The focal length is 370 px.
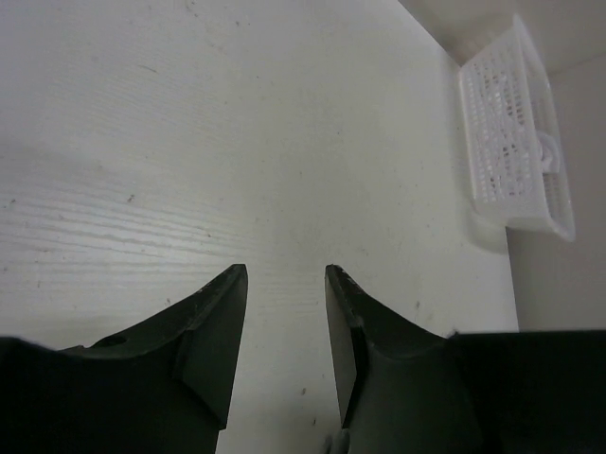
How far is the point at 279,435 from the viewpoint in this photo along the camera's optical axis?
0.857ft

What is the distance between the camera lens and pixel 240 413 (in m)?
0.241

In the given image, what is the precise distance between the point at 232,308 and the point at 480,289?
550 mm

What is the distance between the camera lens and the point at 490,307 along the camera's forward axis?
0.586 meters

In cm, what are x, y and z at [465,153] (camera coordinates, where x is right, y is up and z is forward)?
(28.3, 13.2, 61.4)

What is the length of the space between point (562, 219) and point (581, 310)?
0.548 ft

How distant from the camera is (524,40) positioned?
0.620m

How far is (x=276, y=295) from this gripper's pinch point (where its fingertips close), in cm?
13.3

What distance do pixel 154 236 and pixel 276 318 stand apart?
0.357 ft

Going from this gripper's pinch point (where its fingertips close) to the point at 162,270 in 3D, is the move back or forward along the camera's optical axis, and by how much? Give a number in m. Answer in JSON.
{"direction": "forward", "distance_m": 0.070}

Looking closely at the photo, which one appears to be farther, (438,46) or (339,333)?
(438,46)

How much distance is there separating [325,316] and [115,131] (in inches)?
8.21

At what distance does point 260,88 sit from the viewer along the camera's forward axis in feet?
0.986

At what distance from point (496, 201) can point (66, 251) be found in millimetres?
583

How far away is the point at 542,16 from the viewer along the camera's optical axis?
1.962 feet

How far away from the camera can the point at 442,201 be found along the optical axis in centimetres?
51.9

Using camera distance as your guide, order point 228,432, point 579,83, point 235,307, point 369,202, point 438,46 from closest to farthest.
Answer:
point 235,307, point 228,432, point 369,202, point 438,46, point 579,83

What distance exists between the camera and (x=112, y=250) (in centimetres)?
20.1

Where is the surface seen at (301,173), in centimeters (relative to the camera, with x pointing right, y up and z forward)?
(0.5, 5.1, 32.0)

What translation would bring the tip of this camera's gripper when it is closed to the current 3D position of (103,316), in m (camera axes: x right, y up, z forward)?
(-0.097, -0.028, 0.044)

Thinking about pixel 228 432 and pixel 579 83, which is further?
pixel 579 83

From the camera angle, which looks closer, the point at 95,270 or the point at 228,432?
the point at 95,270

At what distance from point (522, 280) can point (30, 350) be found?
84.0 cm

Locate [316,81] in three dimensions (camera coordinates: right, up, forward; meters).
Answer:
(0.020, 0.145, 0.355)

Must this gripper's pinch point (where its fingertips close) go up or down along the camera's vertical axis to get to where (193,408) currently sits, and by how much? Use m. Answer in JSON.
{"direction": "down", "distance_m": 0.020}

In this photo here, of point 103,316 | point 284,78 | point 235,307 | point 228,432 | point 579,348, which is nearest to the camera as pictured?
point 579,348

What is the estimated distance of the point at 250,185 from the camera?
0.277 meters
